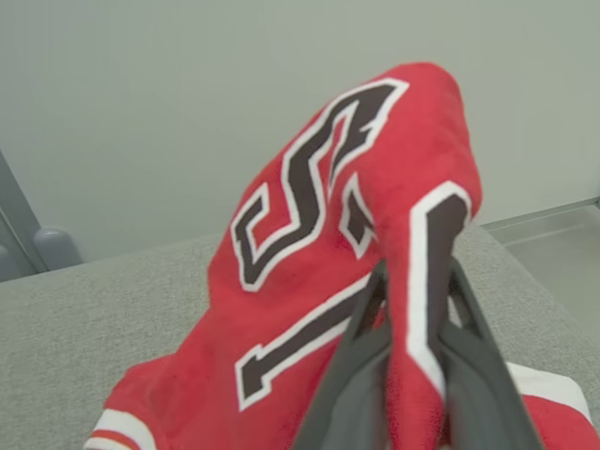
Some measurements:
### I need to know if the spot at (x=51, y=429) is closer than 64 cm to the camera. Write 1 for yes and 0 for no.
1

### Of the spot at (x=599, y=167) and the spot at (x=40, y=187), which has the smaller depth?
The spot at (x=40, y=187)

### Judging from the image, how far is the spot at (x=51, y=429) from the spot at (x=599, y=167) in centimetres?
About 93.1 cm

### Distance from camera to the spot at (x=587, y=37): does it exceed 30 cm? Write 1 for yes and 0 for no.
1

